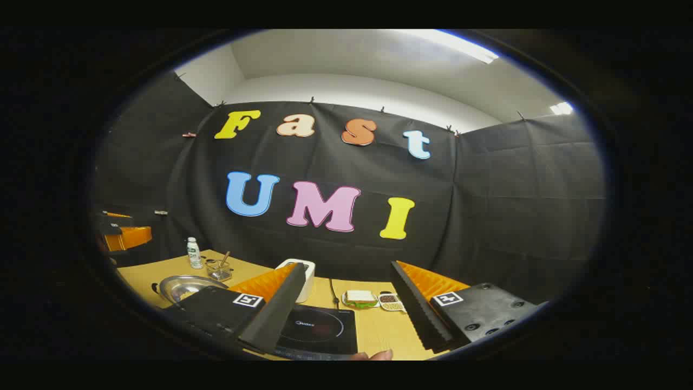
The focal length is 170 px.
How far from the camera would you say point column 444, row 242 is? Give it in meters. 0.868 m.
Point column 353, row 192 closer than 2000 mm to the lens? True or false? True.
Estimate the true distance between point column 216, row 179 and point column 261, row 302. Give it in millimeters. 1060 mm.
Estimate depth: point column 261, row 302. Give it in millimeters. 68 mm.
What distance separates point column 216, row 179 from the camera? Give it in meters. 0.746 m.
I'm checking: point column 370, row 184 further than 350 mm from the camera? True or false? True.
